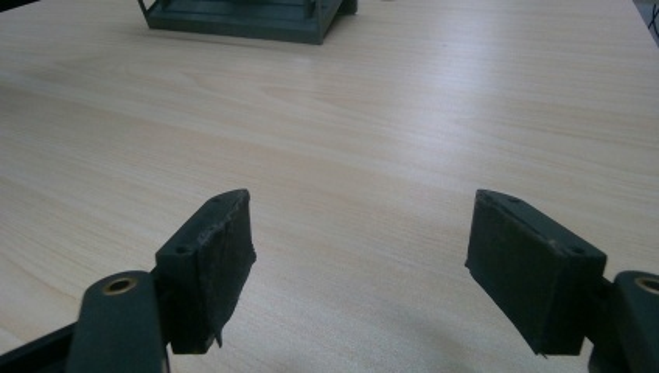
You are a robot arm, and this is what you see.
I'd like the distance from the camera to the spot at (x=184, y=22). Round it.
37 centimetres
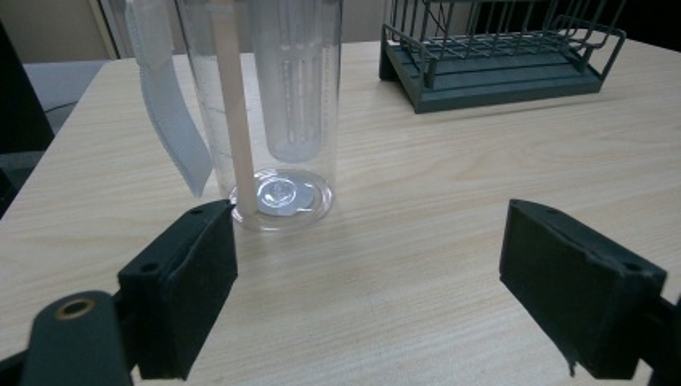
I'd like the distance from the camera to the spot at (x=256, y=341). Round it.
15 centimetres
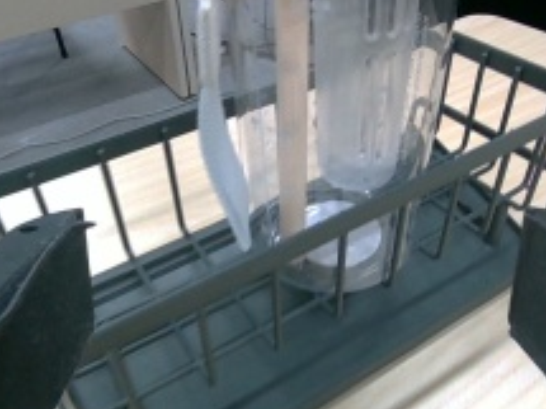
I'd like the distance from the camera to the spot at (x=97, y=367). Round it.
22 centimetres
